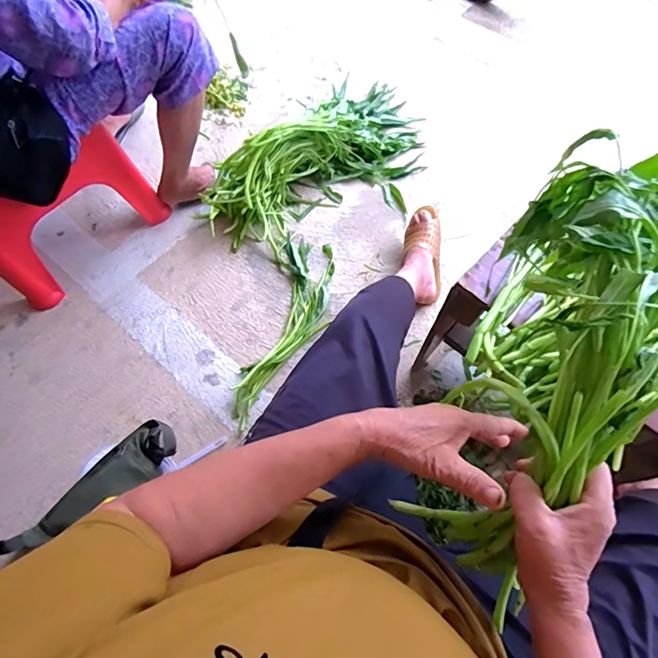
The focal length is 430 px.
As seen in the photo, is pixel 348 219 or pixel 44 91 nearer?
pixel 44 91

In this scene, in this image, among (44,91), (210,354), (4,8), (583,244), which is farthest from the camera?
(210,354)

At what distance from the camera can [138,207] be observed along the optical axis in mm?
1038

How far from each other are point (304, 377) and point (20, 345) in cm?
77.8

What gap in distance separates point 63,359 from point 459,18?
1.574 metres

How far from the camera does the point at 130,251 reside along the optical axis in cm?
106.4

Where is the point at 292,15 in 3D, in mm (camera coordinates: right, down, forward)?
(-123, -1043, 1437)

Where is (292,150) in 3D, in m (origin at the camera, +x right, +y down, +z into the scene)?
(-0.090, -0.435, 1.047)

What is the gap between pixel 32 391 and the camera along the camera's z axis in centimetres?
93.1

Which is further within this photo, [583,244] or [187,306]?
[187,306]

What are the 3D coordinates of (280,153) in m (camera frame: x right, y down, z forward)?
(-0.117, -0.419, 1.029)

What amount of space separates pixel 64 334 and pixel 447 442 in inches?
37.37

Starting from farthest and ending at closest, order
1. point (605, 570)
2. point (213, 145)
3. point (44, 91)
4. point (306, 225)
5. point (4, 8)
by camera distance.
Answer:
point (213, 145)
point (306, 225)
point (44, 91)
point (4, 8)
point (605, 570)

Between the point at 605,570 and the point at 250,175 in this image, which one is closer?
the point at 605,570

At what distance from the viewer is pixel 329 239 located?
1081 mm

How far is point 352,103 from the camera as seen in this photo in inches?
46.61

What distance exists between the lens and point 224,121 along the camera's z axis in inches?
49.56

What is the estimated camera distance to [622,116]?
124.6cm

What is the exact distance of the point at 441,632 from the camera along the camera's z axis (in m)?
0.294

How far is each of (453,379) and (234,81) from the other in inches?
43.07

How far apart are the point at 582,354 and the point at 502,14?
155.9cm

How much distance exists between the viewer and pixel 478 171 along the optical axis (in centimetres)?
116.4

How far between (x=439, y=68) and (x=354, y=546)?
1433 millimetres
